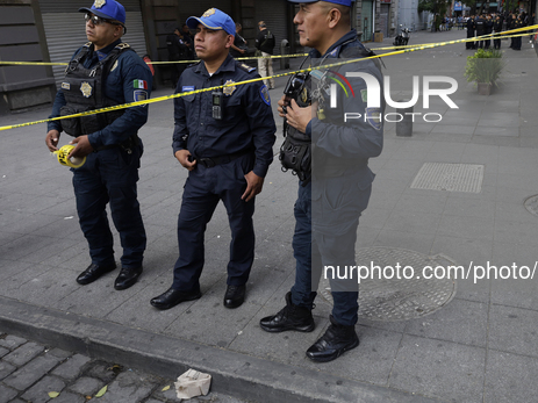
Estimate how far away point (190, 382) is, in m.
2.768
